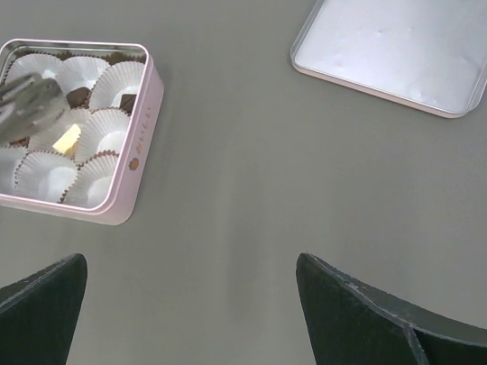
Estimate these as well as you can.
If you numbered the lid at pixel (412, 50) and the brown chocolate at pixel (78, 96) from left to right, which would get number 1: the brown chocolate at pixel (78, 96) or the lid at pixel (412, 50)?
the brown chocolate
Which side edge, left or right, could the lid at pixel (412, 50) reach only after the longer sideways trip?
left
